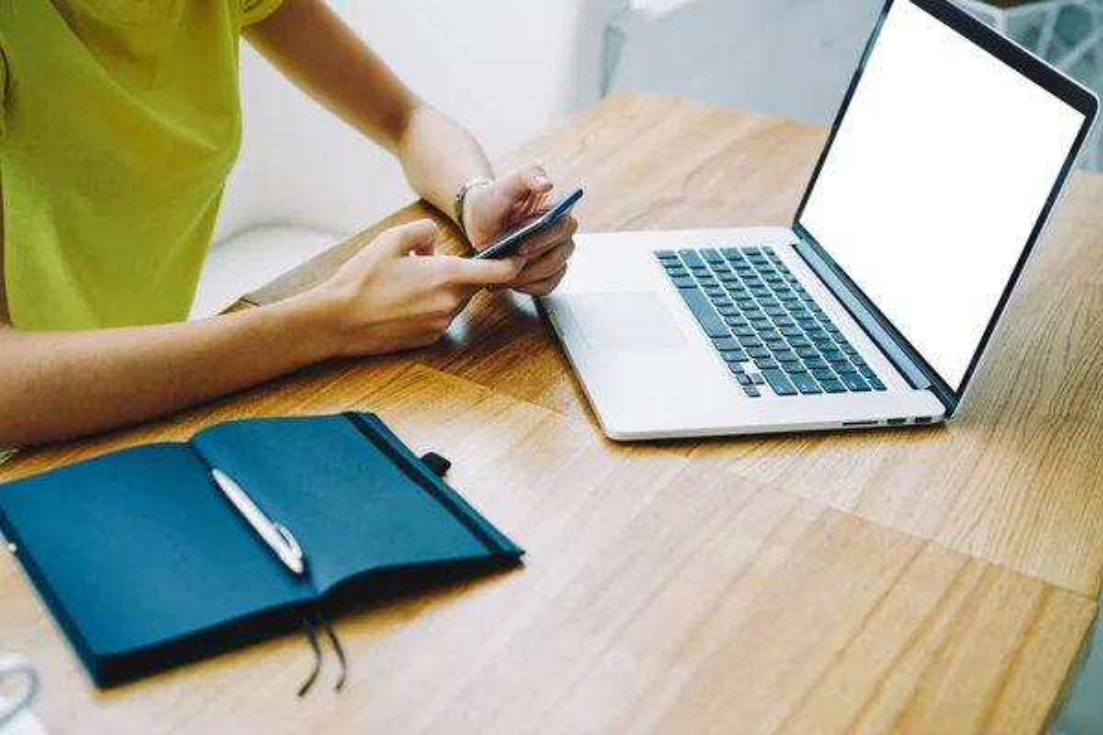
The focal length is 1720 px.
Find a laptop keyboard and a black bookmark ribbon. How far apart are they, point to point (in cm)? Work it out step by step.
Laptop keyboard: at (767, 324), depth: about 157.2 cm
Black bookmark ribbon: at (318, 653), depth: about 122.0 cm
Difference in the image plane: about 43.5 cm
Depth difference = 157.2 - 122.0 = 35.2 cm
Distance = sqrt(difference in the image plane^2 + depth difference^2) = sqrt(43.5^2 + 35.2^2) = 56.0 cm
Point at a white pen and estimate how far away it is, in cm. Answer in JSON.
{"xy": [263, 524], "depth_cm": 128.9}
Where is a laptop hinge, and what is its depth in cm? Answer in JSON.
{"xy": [870, 320], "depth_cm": 158.8}
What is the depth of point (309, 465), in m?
1.356
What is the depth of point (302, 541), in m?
1.282
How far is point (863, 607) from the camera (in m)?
1.286
